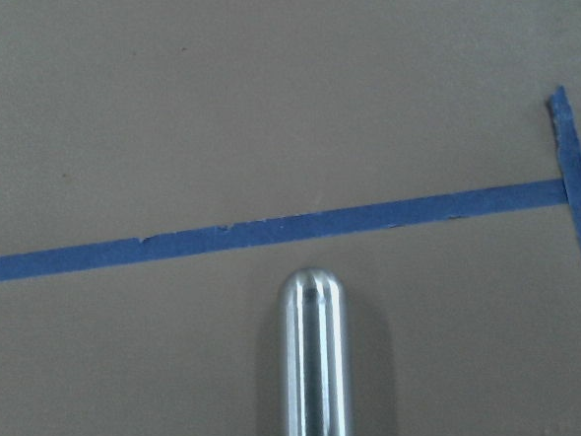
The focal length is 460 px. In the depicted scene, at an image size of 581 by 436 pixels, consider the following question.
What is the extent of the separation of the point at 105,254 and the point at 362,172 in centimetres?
10.5

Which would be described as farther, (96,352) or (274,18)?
(274,18)

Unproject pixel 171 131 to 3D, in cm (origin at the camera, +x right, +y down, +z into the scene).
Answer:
(-4.8, -3.5, 18.6)

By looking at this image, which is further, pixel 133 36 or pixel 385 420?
pixel 133 36

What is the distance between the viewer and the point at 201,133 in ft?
0.609

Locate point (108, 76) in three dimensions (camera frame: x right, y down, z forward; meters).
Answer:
(-0.076, -0.059, 0.192)

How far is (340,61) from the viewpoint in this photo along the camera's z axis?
189 mm

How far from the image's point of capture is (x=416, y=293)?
0.169m

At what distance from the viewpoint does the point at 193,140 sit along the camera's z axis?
18.5 centimetres

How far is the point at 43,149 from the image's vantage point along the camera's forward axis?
187mm

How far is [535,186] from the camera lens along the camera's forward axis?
17.5cm

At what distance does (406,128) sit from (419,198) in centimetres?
2.9

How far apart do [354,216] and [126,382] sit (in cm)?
10.5

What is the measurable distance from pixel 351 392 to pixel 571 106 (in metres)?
0.139

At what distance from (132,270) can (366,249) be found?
0.090 metres

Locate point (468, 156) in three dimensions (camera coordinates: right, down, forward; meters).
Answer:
(0.069, -0.024, 0.179)

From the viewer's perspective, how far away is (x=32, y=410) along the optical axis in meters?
0.167

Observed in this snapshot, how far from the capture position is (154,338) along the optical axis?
0.170m

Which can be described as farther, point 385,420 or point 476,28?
point 476,28

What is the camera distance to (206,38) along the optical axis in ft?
0.635

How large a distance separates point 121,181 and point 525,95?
0.538 ft
